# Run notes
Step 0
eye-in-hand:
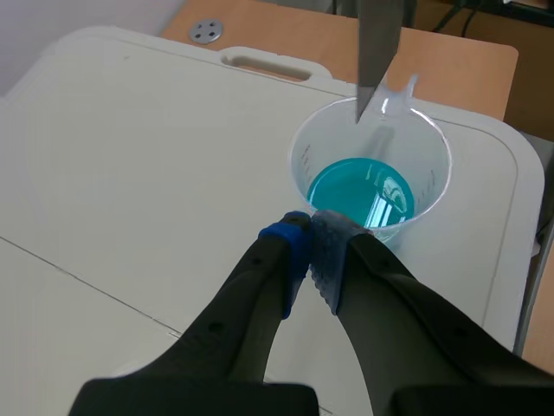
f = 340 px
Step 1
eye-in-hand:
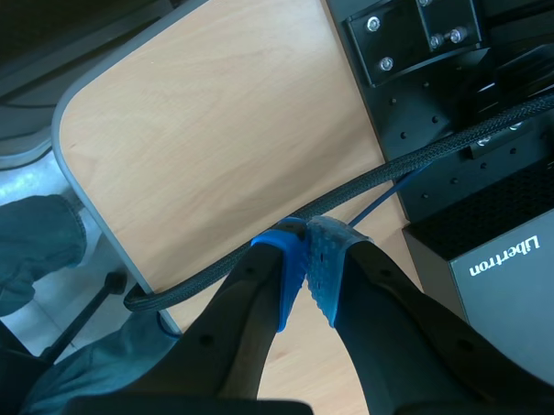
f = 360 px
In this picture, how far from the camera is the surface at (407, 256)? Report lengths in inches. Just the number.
13.6

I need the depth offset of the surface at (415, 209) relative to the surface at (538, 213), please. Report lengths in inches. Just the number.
2.2

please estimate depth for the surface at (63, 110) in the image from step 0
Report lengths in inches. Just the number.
15.1

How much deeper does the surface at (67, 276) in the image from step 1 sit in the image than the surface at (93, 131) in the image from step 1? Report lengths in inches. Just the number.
28.6

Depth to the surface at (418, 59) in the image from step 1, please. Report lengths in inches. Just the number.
10.9

